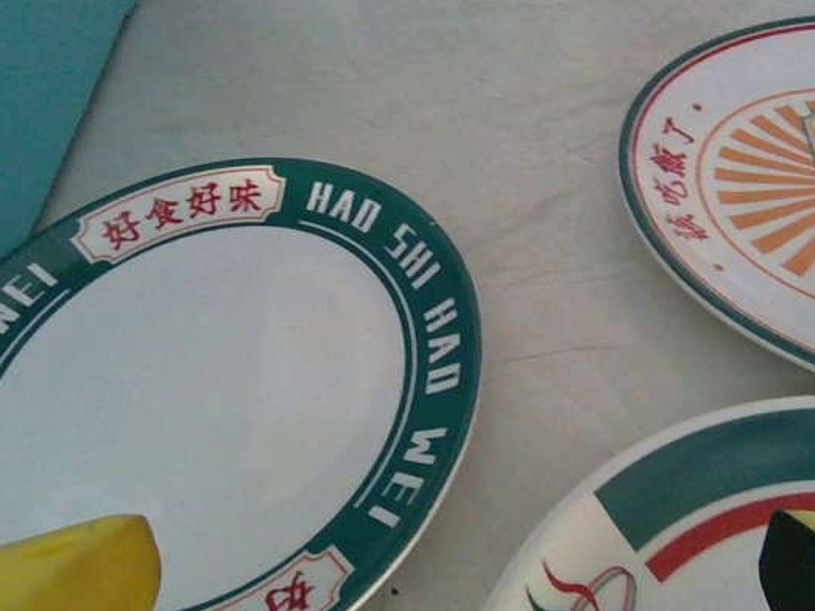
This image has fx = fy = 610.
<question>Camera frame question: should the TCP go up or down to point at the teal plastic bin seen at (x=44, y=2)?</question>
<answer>Up</answer>
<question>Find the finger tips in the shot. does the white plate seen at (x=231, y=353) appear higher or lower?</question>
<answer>Higher</answer>
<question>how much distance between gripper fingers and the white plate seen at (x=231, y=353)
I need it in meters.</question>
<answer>0.131 m</answer>
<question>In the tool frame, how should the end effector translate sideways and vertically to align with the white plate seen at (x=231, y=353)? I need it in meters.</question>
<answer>0.073 m left, 0.026 m down</answer>
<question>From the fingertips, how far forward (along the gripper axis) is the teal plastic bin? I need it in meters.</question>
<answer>0.235 m</answer>
